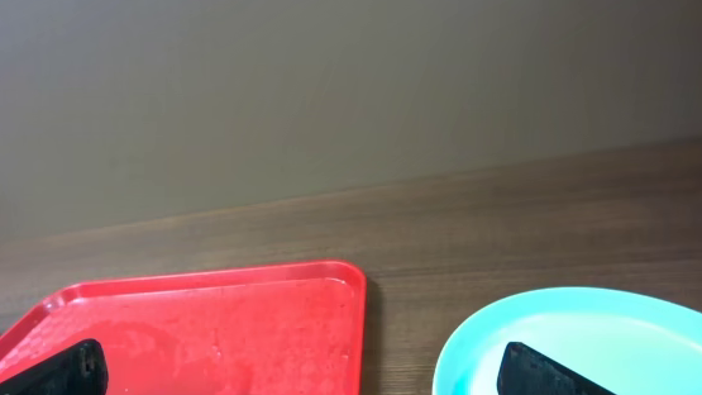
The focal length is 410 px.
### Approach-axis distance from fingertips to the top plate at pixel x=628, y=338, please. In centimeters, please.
That'd be 14.5cm.

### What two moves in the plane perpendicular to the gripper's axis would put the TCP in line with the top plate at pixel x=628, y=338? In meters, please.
Shift 0.221m right and 0.123m down.

